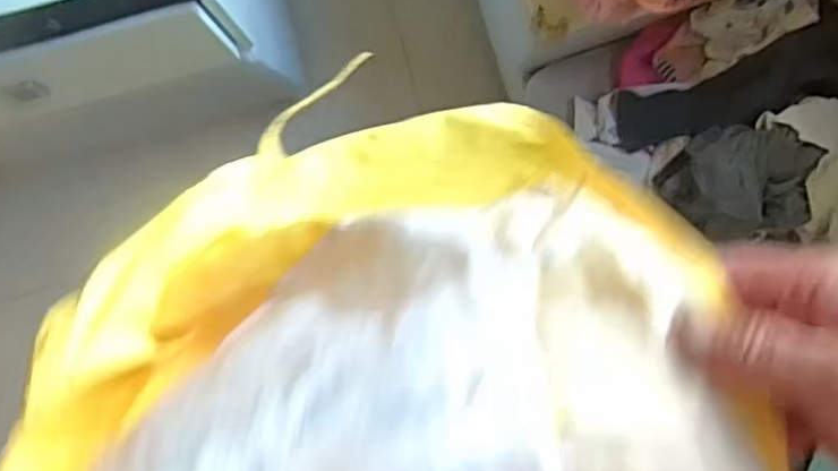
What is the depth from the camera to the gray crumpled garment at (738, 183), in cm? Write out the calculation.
Edges: (652, 182), (806, 182)
True span across the view ~ 19.7 cm
Span in pixels = 806 - 652 = 154 px
Focal length ~ 710 px
Distance = focal length * true span / span in pixels = 710 * 19.7 / 154 = 90.8 cm
